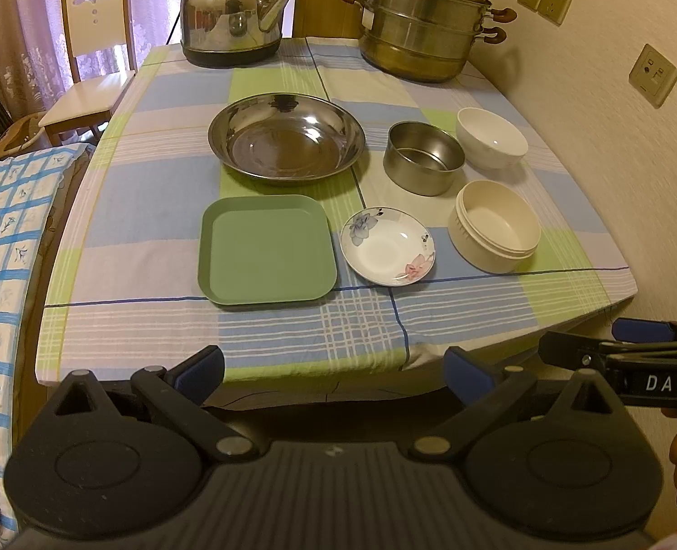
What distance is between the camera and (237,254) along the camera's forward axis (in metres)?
0.338

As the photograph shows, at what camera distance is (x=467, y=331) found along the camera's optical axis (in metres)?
0.330

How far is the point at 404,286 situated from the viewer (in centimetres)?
34.9

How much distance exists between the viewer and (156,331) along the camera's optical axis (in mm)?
281

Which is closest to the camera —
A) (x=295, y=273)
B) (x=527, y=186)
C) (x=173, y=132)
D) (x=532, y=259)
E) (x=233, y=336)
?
(x=233, y=336)

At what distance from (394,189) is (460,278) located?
0.480 ft

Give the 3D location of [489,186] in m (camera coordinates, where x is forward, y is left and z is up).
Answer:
(0.396, -0.196, 0.113)

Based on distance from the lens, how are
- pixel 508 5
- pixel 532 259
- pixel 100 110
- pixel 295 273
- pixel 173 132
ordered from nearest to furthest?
1. pixel 295 273
2. pixel 532 259
3. pixel 173 132
4. pixel 508 5
5. pixel 100 110

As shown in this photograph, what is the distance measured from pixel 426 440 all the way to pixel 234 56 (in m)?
0.704

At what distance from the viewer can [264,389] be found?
299mm

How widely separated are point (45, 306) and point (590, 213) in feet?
2.697

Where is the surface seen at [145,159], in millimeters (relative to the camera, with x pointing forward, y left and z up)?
(396, 270, 161)

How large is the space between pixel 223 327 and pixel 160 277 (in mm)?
88

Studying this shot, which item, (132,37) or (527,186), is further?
(132,37)

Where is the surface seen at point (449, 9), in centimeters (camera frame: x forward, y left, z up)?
(46.3, -21.2, 49.5)

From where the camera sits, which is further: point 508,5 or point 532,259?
point 508,5

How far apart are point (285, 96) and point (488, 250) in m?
0.370

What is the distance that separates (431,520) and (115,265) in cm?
37.2

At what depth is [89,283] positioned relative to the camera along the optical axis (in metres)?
0.290

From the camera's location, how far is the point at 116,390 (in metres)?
0.079

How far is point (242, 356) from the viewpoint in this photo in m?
0.285

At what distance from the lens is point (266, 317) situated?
1.012 feet
